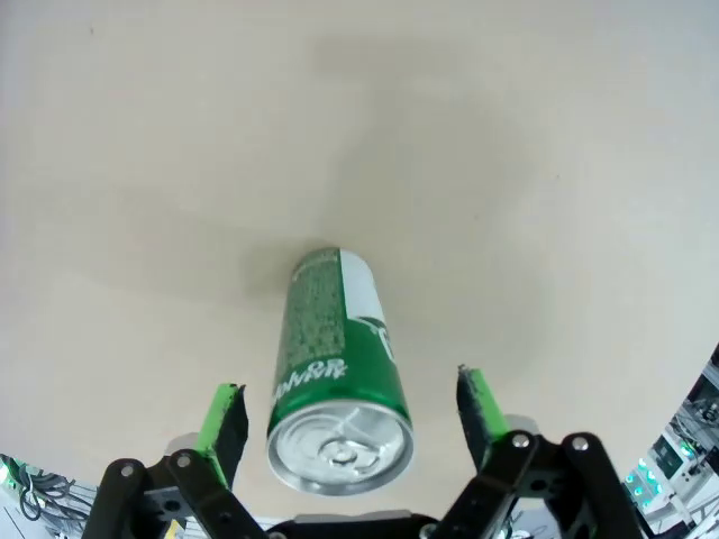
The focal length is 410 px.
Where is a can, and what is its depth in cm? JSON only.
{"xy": [340, 440], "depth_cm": 11.7}
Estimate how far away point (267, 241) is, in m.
0.237
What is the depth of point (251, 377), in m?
0.280
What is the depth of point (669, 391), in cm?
35.3
